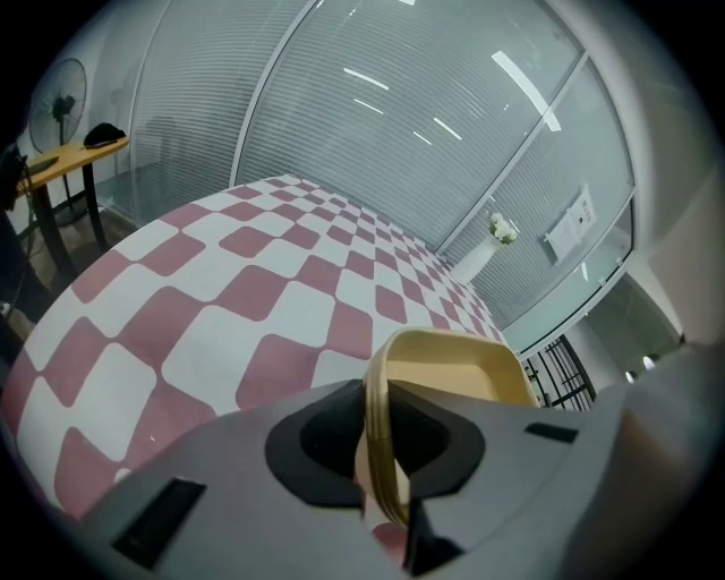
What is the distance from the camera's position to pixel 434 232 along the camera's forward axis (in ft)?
2.56

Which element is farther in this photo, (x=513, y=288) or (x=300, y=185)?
(x=513, y=288)

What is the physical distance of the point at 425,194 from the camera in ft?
2.18

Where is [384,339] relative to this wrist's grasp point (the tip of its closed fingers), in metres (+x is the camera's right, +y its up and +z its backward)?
(0.022, -0.016, -0.137)

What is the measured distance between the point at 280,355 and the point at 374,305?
172 mm

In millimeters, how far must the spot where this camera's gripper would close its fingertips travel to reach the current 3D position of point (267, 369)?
106

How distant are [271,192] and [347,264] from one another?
32.2cm

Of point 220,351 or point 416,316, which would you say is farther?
point 416,316

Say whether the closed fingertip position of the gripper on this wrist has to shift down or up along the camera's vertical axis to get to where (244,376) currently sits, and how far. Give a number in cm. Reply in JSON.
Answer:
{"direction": "down", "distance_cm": 2.2}

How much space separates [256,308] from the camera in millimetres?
176

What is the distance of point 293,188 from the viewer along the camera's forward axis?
19.30 inches

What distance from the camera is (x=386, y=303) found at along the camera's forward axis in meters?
0.31

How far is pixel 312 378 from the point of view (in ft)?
0.52

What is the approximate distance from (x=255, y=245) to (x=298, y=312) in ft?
0.46

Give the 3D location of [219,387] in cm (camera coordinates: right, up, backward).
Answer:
(-12.3, -8.1, -10.7)

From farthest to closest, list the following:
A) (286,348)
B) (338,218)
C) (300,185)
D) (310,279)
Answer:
(300,185)
(338,218)
(310,279)
(286,348)

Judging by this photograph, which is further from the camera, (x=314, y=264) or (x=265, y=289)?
(x=314, y=264)

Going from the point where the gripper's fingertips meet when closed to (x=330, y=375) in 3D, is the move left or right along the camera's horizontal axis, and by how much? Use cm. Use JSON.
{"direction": "left", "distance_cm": 4.4}

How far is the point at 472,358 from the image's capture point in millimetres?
150

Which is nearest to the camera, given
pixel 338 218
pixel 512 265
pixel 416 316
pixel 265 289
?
pixel 265 289

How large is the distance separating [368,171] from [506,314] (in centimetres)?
139.5

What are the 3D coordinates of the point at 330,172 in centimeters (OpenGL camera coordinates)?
(-14.4, 50.7, -62.3)

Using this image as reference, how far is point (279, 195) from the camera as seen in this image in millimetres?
404

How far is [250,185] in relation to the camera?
37.0 centimetres

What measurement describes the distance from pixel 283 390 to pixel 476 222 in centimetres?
96.8

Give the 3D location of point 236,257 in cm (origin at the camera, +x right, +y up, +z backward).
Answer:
(-18.0, 5.0, -20.4)

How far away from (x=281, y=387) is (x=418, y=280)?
0.41m
